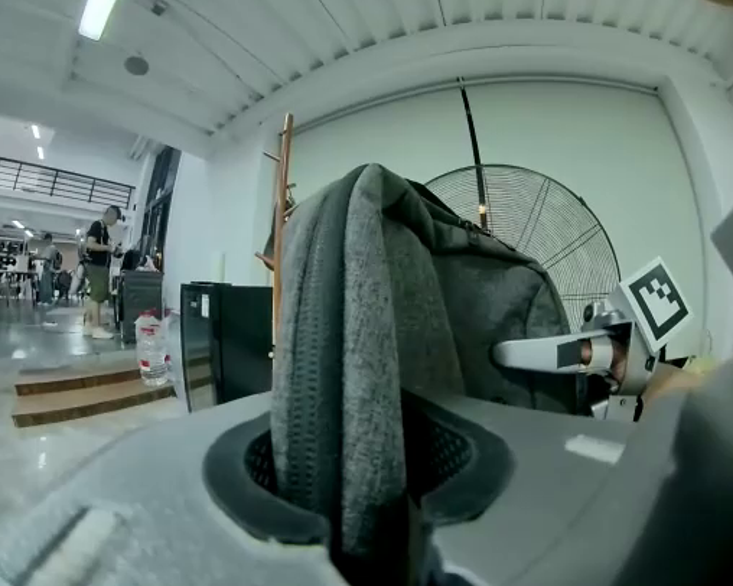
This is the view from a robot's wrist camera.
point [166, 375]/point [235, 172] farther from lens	point [235, 172]
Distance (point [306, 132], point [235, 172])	0.88 m
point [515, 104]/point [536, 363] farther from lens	point [515, 104]
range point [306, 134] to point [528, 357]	2.34 m
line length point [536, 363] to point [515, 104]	1.86 m
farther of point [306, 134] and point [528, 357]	point [306, 134]
